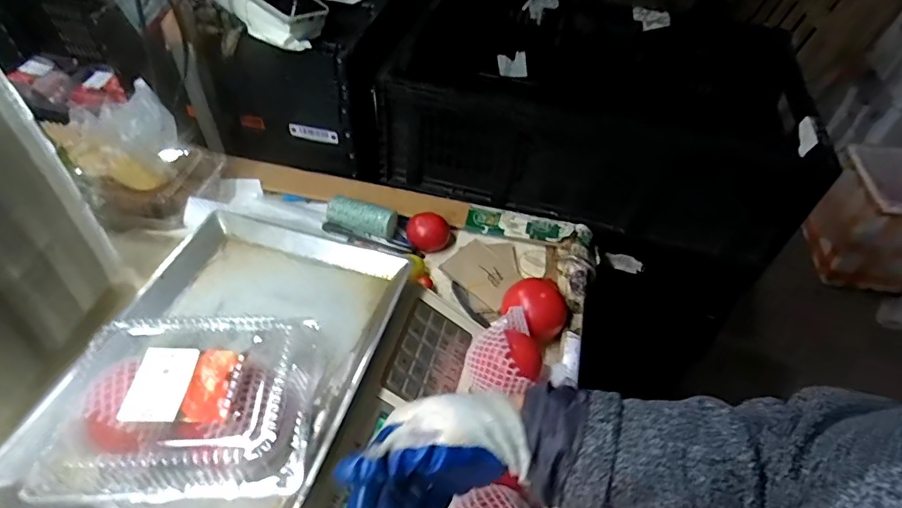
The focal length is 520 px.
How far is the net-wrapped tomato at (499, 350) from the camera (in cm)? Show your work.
Edges: (514, 306), (514, 393)
Physical size ≈ 9.8 cm
Size in the image = 393 − 306 = 87 px
Depth = focal length × physical size ÷ size in the image = 520 × 9.8 ÷ 87 = 58.6 cm
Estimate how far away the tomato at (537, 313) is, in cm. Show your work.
Edges: (510, 286), (565, 326)
Physical size ≈ 8.5 cm
Size in the image = √((565 − 510)² + (326 − 286)²) = 68 px
Depth = focal length × physical size ÷ size in the image = 520 × 8.5 ÷ 68 = 65.0 cm
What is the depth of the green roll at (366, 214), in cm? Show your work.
Edges: (326, 209), (397, 227)
Physical size ≈ 10.6 cm
Size in the image = √((397 − 326)² + (227 − 209)²) = 73 px
Depth = focal length × physical size ÷ size in the image = 520 × 10.6 ÷ 73 = 75.5 cm
